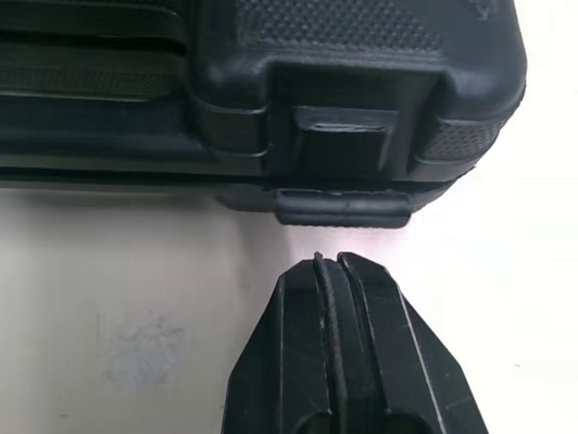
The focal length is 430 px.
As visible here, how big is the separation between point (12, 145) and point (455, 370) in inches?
3.49

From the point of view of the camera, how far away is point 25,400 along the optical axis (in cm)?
11.4

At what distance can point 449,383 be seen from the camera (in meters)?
0.06

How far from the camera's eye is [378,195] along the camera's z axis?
0.09m

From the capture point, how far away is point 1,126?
0.08 meters

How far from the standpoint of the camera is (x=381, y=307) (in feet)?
0.23

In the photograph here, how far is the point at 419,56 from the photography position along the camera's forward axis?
7.3cm

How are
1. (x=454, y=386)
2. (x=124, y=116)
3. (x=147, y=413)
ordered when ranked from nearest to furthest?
(x=454, y=386)
(x=124, y=116)
(x=147, y=413)

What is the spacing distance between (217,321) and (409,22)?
9.1 centimetres

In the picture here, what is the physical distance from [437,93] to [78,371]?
0.373 ft

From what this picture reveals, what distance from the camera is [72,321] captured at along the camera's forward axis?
0.12 metres

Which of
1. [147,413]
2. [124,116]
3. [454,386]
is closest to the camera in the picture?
[454,386]

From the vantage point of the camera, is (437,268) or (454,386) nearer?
(454,386)

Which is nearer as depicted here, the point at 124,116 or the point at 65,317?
the point at 124,116

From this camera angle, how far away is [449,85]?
6.9cm

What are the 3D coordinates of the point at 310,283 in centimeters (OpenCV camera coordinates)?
(0.4, 1.2, 7.6)

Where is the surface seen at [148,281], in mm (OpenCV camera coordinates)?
(-41, 19, 126)

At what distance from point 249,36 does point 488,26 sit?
4.4 centimetres

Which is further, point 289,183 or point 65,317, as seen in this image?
point 65,317

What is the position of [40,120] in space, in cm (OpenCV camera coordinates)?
(-4.8, -1.9, 8.4)

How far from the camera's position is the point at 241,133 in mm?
76

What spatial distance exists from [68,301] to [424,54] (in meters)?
0.11

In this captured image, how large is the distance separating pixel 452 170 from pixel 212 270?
7.4cm
